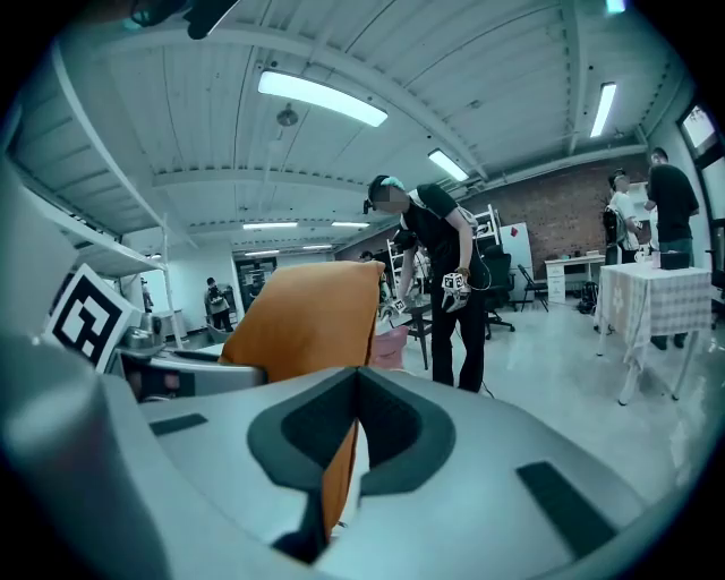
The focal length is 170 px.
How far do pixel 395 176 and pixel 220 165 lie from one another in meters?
2.951

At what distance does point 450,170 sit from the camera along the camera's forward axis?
2.252 m

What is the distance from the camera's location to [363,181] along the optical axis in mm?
3032

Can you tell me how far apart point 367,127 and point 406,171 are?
1429 mm

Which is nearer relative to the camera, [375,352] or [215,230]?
[375,352]

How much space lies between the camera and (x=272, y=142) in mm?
1327

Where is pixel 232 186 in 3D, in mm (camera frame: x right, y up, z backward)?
(-2067, 1590, -2104)

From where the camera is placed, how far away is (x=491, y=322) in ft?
6.160

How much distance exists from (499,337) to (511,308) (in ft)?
3.840

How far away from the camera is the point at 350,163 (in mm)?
2388

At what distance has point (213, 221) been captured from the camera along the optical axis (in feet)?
9.505

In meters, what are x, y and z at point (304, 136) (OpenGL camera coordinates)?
(-0.708, 1.813, -1.618)

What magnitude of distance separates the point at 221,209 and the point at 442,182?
14.841 ft

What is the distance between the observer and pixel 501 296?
173.5 centimetres

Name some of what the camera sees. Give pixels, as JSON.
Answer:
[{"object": "cushion", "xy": [300, 322]}, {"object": "person", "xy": [436, 272]}]

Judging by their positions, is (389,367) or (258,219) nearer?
(389,367)

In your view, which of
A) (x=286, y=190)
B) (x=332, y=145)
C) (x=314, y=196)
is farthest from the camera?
(x=314, y=196)

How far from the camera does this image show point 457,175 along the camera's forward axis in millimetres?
2390
